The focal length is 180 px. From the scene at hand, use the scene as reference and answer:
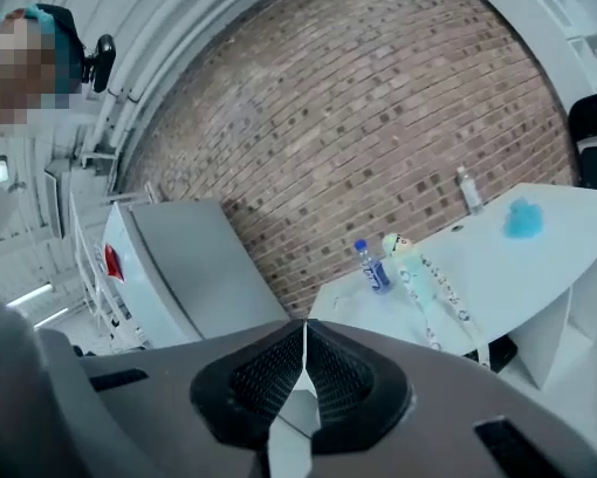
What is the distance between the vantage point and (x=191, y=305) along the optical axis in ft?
1.91

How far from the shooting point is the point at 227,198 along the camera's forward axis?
1.02m

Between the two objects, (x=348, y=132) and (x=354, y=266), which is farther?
(x=354, y=266)

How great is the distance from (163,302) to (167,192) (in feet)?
3.51

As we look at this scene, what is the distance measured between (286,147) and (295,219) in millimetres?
375

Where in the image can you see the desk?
(549, 245)

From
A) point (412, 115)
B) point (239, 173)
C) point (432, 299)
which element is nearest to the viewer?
point (432, 299)

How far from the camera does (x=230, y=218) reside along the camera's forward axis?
105.2 centimetres

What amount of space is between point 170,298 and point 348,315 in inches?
24.57

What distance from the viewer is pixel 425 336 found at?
32.4 cm

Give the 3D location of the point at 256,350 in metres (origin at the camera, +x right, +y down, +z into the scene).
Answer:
(-0.018, 0.047, 0.067)

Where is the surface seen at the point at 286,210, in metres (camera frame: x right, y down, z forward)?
(-0.065, -0.150, 0.920)

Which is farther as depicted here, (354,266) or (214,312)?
(354,266)

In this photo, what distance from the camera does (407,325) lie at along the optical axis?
1.281ft

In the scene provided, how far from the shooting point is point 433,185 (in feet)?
2.16

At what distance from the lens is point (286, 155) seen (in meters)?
0.84

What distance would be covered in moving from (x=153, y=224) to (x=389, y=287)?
907 mm

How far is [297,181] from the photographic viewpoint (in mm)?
856
